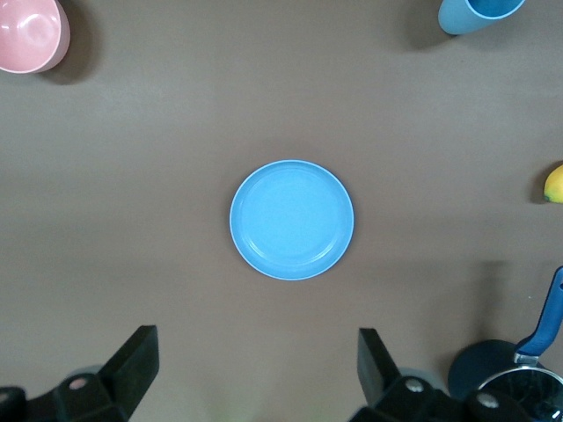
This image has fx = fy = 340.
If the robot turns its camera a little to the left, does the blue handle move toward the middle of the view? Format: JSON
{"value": "no"}
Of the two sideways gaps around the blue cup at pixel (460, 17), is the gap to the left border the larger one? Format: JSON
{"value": "yes"}
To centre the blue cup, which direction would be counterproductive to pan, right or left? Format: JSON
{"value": "left"}
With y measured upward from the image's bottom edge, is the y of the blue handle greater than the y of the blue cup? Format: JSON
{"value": "no"}
